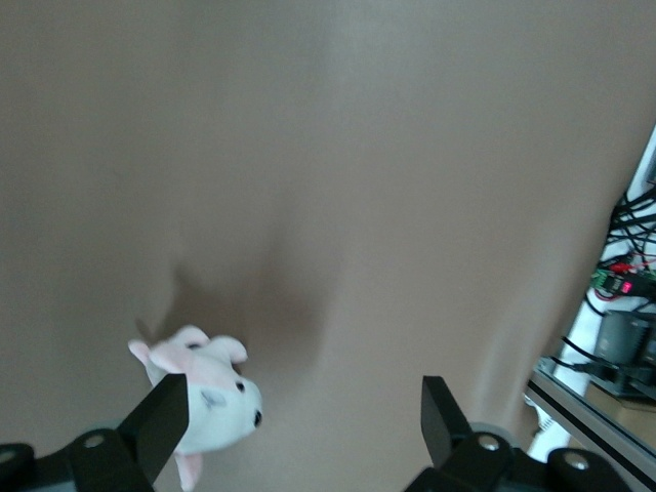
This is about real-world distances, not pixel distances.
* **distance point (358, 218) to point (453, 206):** 13.4 centimetres
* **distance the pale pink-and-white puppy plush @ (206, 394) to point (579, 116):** 59.3 centimetres
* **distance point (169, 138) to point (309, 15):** 22.6 centimetres
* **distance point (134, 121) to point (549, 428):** 73.8 centimetres
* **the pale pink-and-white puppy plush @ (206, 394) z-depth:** 40.3 centimetres
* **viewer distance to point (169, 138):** 48.6 centimetres
